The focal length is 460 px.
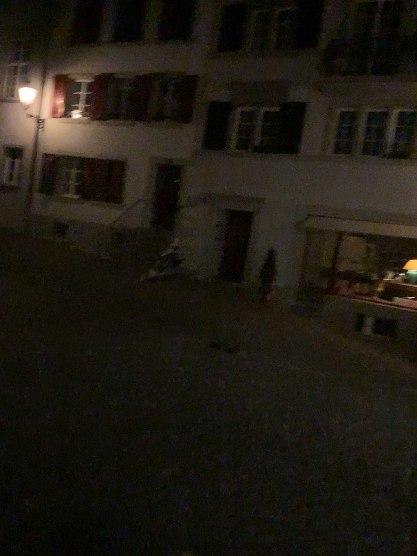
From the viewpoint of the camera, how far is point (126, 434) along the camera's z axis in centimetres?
360

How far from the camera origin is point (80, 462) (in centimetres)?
303

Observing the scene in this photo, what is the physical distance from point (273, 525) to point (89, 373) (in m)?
2.47

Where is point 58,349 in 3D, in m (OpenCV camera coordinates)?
(-1.60, 0.83, 4.97)

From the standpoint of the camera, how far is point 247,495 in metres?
3.10

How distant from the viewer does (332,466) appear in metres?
3.87

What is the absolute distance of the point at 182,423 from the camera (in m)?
4.05

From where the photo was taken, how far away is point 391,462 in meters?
4.28

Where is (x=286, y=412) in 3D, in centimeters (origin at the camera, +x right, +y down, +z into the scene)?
(84, 150, 492)

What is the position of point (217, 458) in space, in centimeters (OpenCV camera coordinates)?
(7, 143, 355)

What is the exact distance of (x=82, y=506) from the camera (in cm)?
257

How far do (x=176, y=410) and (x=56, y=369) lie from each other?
1241 millimetres

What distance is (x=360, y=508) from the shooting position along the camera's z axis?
129 inches

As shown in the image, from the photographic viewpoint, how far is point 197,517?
9.07ft
